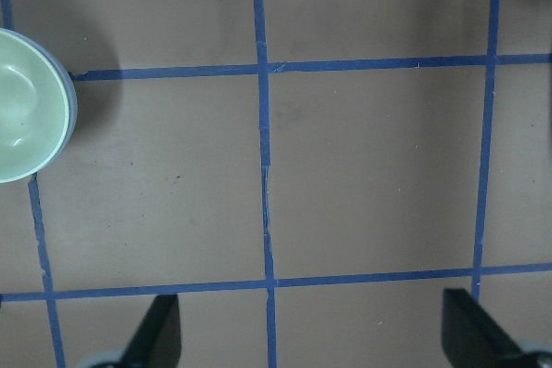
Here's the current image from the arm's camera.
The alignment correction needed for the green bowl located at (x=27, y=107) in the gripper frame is 26 centimeters left and 6 centimeters up.
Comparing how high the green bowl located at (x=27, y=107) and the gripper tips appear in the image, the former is higher.
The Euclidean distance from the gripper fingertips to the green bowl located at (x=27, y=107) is 38 centimeters.
